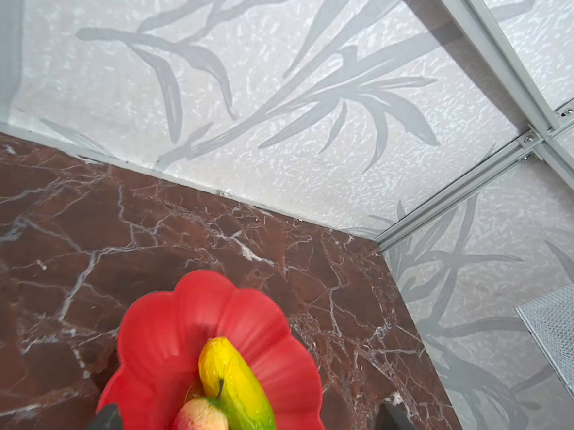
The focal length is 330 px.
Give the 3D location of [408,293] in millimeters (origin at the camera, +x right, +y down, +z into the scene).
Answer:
(292, 182, 833)

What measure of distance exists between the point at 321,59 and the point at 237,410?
0.41 metres

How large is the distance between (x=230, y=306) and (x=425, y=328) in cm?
57.3

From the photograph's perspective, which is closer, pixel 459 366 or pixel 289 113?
pixel 289 113

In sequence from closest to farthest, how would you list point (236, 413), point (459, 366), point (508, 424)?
point (236, 413), point (508, 424), point (459, 366)

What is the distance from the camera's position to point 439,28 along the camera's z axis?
0.49 meters

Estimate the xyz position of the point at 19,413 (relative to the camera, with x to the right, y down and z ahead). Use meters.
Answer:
(-0.213, 0.148, 0.228)

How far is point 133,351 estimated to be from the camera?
27.7 centimetres

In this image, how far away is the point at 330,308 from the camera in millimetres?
576

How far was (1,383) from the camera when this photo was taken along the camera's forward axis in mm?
230

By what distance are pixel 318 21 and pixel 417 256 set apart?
1.945ft

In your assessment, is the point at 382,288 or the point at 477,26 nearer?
the point at 477,26

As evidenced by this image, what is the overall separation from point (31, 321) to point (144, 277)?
121mm

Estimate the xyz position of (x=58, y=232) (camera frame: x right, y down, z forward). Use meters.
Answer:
(-0.248, 0.018, 0.328)

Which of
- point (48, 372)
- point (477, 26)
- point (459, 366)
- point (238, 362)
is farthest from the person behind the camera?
point (459, 366)

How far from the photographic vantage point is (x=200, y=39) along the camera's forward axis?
38.8 centimetres

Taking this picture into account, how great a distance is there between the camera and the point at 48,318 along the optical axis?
0.28m

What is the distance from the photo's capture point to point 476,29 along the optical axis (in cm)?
45.7

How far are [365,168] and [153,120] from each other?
405 millimetres

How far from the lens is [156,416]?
0.29 m

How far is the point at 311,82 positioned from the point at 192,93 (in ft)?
0.55

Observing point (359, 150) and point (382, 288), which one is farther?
point (382, 288)

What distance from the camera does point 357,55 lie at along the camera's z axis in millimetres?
475
